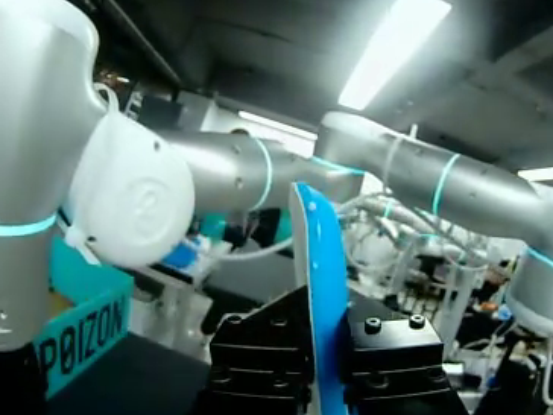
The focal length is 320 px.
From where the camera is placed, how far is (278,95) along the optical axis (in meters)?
4.636

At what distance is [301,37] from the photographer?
3.116 m

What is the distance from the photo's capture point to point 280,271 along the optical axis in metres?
2.098

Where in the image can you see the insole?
(318, 243)

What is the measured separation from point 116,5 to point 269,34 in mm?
1841

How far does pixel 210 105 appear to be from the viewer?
15.940 ft

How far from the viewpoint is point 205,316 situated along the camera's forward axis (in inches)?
52.82

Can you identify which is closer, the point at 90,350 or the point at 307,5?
the point at 90,350

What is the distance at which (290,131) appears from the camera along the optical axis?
4807 mm

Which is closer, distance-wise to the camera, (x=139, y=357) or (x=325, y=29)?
(x=139, y=357)

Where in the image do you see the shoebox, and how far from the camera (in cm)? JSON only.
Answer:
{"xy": [82, 326], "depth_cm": 51.0}

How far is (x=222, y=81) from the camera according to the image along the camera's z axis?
4.671 m

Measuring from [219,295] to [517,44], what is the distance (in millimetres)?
2412

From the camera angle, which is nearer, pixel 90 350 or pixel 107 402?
pixel 107 402

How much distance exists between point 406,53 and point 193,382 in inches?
83.48

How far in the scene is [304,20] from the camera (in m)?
2.798

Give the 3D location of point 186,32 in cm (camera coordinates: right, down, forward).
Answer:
(-126.7, -223.0, 365.9)

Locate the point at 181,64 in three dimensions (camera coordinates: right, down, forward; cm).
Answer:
(-135.0, -188.5, 393.5)

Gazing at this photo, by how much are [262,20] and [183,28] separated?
1209mm
